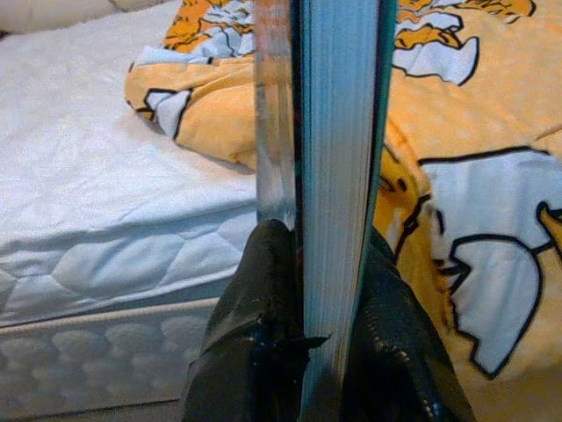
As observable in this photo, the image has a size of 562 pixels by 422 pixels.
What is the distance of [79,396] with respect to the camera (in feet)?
1.63

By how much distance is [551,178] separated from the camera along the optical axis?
304 millimetres

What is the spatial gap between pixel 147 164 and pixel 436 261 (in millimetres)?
336

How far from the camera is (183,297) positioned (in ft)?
1.26

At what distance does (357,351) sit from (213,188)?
0.33m

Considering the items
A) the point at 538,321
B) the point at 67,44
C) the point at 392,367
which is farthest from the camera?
the point at 67,44

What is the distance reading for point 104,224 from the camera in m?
0.37

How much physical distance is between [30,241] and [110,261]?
90 mm

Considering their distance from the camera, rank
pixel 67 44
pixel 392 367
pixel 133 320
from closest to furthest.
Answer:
1. pixel 392 367
2. pixel 133 320
3. pixel 67 44

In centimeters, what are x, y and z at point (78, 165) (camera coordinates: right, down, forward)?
(-26.4, -5.7, 46.1)

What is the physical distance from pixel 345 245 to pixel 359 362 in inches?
0.81

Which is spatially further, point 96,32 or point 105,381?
point 96,32

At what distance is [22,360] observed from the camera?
1.426 feet

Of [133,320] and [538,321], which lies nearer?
[538,321]

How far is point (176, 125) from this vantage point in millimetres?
429

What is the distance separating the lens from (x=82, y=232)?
0.37 metres

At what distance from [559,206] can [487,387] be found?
16.3 cm

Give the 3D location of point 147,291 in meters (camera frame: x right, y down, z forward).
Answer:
(-0.143, 0.088, 0.380)

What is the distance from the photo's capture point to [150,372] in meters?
0.46

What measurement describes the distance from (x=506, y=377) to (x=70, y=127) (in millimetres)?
636

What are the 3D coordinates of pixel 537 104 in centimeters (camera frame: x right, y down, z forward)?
(26.3, -10.7, 36.1)

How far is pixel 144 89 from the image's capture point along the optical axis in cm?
45.6

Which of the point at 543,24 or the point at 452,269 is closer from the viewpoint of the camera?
the point at 452,269
